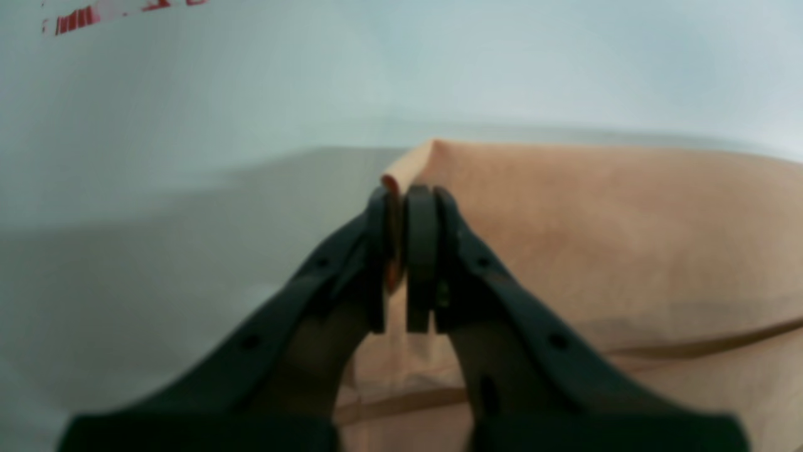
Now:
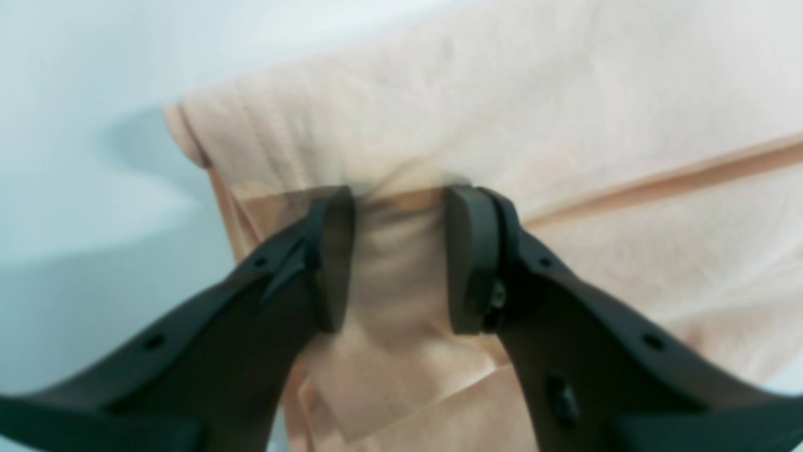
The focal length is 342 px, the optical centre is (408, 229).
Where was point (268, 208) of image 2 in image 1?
hidden
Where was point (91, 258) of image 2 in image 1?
hidden
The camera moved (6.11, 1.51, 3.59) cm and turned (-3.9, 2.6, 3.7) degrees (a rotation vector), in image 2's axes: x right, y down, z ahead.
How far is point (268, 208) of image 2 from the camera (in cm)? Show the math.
Same point in image 1: hidden, so can't triangulate
Depth: about 10.5 cm
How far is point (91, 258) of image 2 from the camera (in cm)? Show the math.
Same point in image 1: hidden, so can't triangulate
Depth: about 12.1 cm
